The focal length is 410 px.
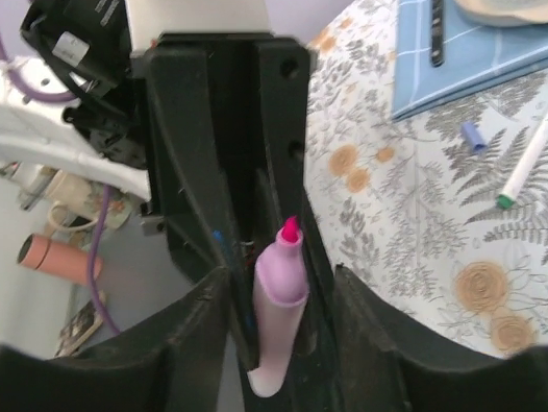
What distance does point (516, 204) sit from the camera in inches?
12.19

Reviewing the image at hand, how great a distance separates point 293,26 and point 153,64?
1.827 feet

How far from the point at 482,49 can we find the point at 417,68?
0.067 metres

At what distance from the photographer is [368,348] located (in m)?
0.074

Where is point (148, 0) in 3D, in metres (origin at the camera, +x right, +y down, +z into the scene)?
(-0.047, -0.078, 0.159)

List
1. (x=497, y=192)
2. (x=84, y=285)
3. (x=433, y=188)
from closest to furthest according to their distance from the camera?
(x=497, y=192), (x=433, y=188), (x=84, y=285)

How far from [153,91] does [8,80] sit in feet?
0.812

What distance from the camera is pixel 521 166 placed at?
31.2 centimetres

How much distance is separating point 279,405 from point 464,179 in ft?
0.872

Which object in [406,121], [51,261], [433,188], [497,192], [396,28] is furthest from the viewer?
[51,261]

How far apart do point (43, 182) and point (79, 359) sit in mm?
1367

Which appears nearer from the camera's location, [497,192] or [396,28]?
[497,192]

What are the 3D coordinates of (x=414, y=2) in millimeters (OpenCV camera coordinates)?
(167, -242, 489)

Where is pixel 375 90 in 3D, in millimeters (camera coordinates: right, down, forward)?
(119, -135, 480)

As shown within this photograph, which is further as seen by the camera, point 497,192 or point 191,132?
point 497,192

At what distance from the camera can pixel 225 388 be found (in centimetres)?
7.8

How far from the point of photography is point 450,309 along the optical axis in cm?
30.9

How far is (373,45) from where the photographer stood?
520 mm

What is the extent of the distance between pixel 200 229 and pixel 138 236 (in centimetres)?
61.8

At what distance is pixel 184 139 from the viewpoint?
15.5cm

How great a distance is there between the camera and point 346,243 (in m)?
0.409

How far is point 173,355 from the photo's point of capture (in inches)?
2.77

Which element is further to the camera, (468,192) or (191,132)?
(468,192)
